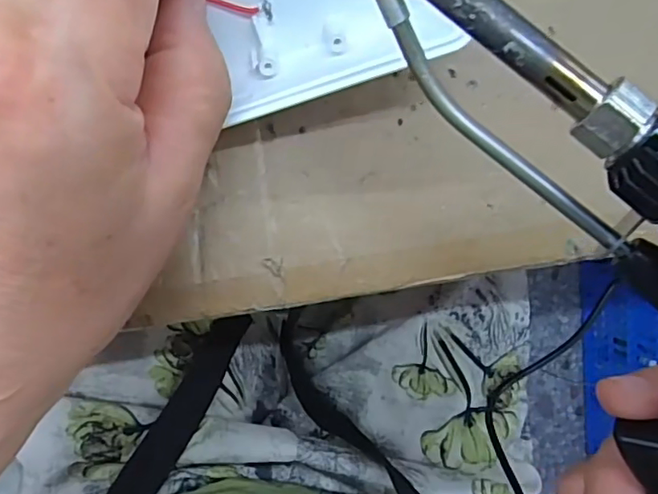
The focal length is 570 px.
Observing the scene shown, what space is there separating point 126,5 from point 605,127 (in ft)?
0.29

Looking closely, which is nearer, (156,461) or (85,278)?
(85,278)

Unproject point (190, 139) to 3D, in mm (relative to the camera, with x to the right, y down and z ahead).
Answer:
(-32, -24, 133)

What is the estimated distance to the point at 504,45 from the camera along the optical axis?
0.11 m

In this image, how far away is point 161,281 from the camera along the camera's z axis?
176mm

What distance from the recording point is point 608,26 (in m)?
0.20

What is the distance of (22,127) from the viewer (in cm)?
9.1

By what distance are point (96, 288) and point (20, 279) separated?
0.01 meters

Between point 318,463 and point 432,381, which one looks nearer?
point 318,463

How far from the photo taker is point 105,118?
0.10m

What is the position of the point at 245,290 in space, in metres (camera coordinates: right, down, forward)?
(-0.027, 0.014, 0.180)

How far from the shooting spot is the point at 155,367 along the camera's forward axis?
34.3 centimetres

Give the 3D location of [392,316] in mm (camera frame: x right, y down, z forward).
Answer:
(43, 49, 388)

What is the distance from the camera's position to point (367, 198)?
184mm

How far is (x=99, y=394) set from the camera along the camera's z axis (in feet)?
1.09

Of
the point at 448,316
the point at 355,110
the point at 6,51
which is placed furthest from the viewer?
the point at 448,316

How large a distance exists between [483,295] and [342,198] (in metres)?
0.22

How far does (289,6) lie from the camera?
165 millimetres

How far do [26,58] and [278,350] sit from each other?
0.37m

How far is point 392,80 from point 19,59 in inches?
4.72

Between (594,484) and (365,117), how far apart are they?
0.426 feet

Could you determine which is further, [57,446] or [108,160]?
[57,446]

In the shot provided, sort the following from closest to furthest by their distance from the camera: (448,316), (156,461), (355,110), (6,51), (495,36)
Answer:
(6,51) < (495,36) < (355,110) < (156,461) < (448,316)
